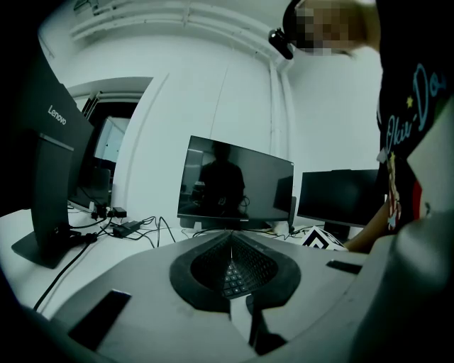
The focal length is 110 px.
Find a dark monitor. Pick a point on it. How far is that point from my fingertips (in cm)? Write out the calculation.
Where the fingertips would meet: pixel (236, 229), depth ≈ 11.0 cm
Dark monitor: pixel (229, 183), depth ≈ 49.0 cm
Forward = object depth − fingertip depth = 49.0 − 11.0 = 38.0 cm
Right of the fingertips ≈ -0.7 cm
Down from the fingertips ≈ -3.9 cm
Total distance = √(forward² + right² + down²) = √(38.0² + (-0.7)² + (-3.9)²) = 38.2 cm
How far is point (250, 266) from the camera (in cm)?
7.2
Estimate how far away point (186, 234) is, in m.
0.469
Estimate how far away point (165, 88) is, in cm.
60.2
